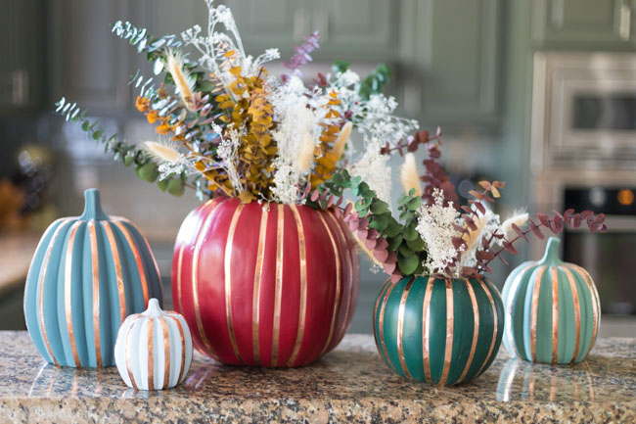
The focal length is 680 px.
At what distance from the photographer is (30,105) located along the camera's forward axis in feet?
9.35

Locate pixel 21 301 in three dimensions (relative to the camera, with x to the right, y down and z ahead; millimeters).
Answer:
(-955, 286, 2182)

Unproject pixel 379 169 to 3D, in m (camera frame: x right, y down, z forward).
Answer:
(0.07, -0.05, 0.76)

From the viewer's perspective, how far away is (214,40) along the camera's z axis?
797 millimetres

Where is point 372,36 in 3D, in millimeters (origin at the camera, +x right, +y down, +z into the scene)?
(235, -757, 2932)

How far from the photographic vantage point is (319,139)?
830mm

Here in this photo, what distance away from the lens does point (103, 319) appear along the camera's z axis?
77 cm

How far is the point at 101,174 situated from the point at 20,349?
2567mm

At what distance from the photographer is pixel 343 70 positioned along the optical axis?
930mm

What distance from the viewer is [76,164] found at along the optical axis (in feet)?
11.0

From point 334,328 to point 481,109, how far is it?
91.1 inches

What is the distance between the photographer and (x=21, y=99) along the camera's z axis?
2.76 meters

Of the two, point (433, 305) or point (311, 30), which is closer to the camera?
point (433, 305)

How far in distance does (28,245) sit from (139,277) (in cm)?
201

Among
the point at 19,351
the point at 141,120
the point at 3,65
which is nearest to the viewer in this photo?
the point at 19,351

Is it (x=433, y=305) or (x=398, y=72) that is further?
(x=398, y=72)

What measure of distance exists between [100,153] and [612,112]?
7.66 ft

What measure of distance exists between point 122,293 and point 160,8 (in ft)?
7.94

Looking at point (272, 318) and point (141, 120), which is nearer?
point (272, 318)

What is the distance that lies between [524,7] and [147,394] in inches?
99.5

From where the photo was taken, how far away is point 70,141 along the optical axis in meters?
3.33

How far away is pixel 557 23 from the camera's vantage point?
9.02 feet

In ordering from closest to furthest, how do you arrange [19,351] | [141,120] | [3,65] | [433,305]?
1. [433,305]
2. [19,351]
3. [3,65]
4. [141,120]
